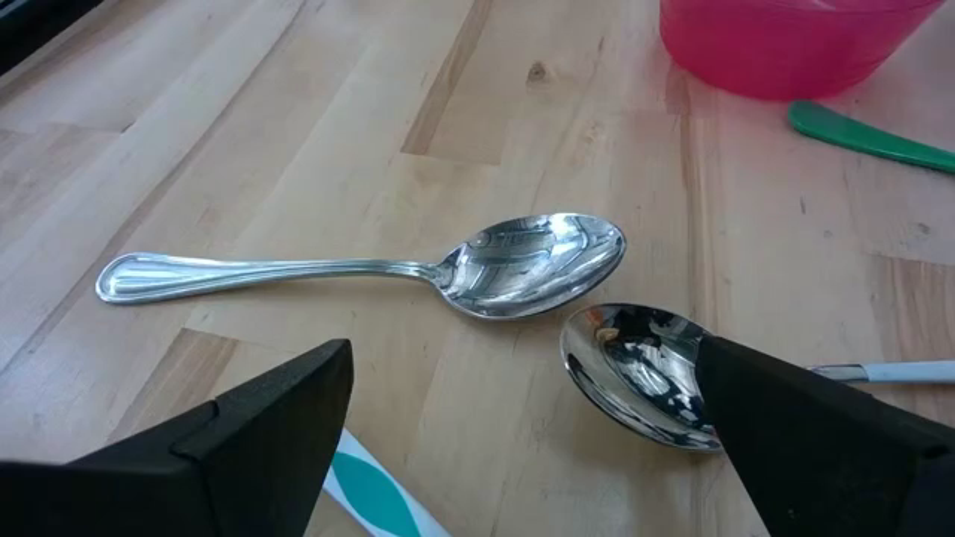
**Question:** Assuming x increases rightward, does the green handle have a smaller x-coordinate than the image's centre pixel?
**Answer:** No.

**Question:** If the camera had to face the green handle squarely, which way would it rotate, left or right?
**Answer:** Right.

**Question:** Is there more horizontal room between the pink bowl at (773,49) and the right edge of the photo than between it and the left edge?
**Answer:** No.

